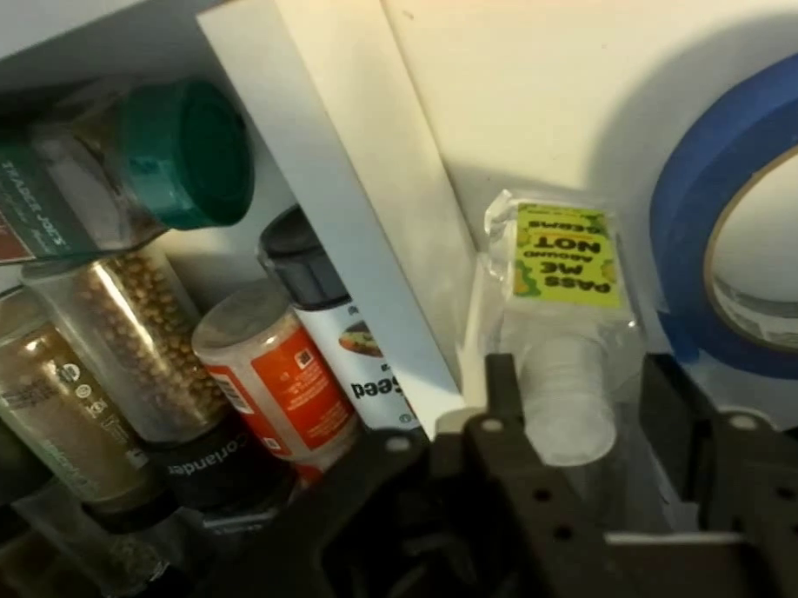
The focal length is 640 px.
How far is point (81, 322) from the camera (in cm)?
22.0
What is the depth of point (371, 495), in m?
0.103
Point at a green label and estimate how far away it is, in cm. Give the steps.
Position in the image: (564, 263)
Opposite edges: (516, 250), (614, 260)
Apparent size = √((614 - 516)² + (260 - 250)²) = 99 px
Actual size ≈ 2.8 cm
Depth = focal length × actual size / apparent size = 640 × 2.8 / 99 = 18.1 cm
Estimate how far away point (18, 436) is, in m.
0.275
